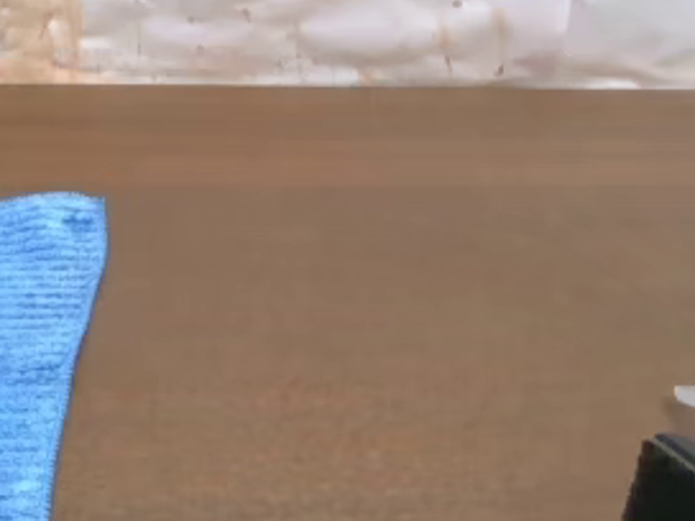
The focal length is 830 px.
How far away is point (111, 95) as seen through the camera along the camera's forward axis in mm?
565

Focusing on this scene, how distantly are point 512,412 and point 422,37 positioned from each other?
1.095 ft

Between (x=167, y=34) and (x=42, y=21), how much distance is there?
9.0cm

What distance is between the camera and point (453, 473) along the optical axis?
1.082ft

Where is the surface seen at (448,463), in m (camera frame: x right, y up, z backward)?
(0.036, -0.076, -0.333)

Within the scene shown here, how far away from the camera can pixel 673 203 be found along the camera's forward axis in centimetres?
51.4

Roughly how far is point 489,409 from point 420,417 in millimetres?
29

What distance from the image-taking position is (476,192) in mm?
504

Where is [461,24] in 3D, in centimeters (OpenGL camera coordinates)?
(8.0, 17.1, -60.7)

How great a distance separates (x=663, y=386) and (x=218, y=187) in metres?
0.25

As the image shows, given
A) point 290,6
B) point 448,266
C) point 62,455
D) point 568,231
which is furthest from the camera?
point 290,6

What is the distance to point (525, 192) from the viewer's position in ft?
1.67

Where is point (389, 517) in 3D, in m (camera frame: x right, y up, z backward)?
(0.013, -0.091, -0.310)

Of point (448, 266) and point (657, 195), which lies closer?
point (448, 266)

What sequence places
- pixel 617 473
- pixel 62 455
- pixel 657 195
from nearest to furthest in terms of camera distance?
pixel 62 455
pixel 617 473
pixel 657 195

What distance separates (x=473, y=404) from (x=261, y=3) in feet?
1.11

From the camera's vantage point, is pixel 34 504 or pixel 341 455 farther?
pixel 341 455

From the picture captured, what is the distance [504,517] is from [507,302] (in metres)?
0.13

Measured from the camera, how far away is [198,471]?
31.3cm

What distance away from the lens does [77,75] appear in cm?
57.8

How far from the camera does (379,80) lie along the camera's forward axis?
0.62m

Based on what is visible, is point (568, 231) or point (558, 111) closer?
point (568, 231)

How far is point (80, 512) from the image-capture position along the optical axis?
0.955ft
